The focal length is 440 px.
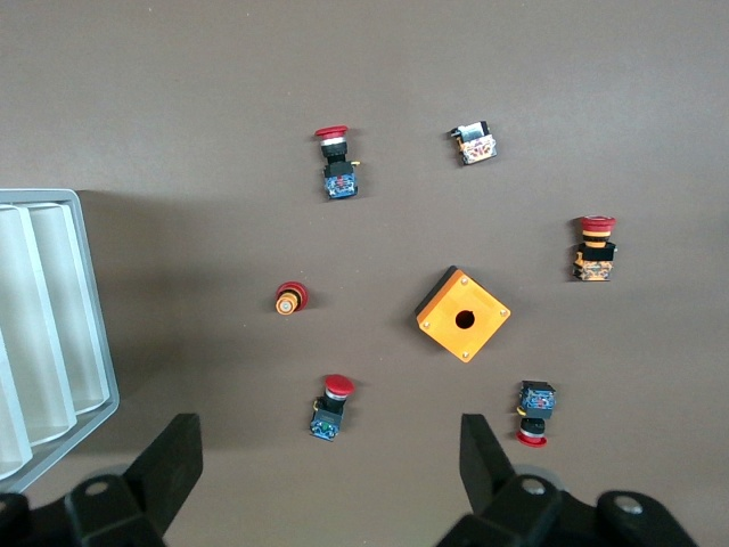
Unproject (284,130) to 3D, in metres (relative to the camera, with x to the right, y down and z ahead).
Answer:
(-0.097, -0.171, 0.510)

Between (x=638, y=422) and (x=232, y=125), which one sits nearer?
(x=232, y=125)

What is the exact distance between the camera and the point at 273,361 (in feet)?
1.868

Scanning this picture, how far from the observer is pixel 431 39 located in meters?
0.488

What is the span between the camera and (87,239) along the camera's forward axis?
53.8 centimetres

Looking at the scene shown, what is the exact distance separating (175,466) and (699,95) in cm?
63.0

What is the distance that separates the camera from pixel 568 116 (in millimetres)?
505

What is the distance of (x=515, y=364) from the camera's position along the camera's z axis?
1.865ft

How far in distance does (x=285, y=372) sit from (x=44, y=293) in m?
0.279

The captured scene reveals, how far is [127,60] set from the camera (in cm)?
49.6

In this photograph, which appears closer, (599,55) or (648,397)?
(599,55)

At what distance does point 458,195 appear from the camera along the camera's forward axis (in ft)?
1.720

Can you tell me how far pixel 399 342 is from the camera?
563 mm

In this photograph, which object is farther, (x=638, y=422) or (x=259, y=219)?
(x=638, y=422)

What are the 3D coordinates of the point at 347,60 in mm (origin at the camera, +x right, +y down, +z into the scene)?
(-22, -244, 494)

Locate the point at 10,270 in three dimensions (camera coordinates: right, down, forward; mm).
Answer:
(-355, -8, 435)

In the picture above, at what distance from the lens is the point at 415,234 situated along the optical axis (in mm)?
534

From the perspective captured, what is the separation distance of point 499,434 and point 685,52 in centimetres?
50.5

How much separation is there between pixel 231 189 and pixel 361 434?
35.7cm

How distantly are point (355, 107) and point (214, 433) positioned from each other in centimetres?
45.6

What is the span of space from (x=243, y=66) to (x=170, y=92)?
0.090 m
